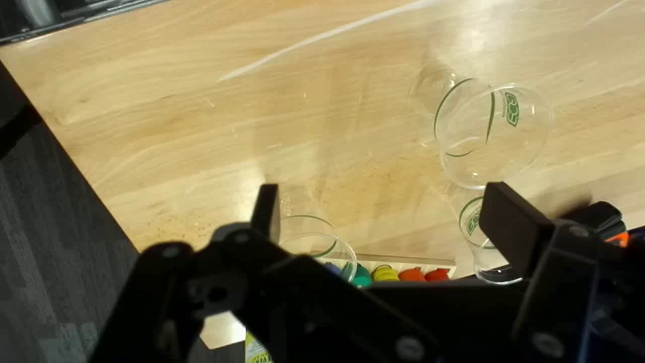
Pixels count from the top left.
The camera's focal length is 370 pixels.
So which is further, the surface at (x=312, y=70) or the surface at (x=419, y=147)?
The surface at (x=419, y=147) is deeper.
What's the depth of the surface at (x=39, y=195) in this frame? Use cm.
Maybe 128.5 centimeters.
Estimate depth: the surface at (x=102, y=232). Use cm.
I'd say 138.3 centimeters.
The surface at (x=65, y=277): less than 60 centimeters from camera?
no
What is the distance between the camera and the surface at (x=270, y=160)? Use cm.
Looks like 40.7 centimeters.
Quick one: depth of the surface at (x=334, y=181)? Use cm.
43.1 centimeters or so.
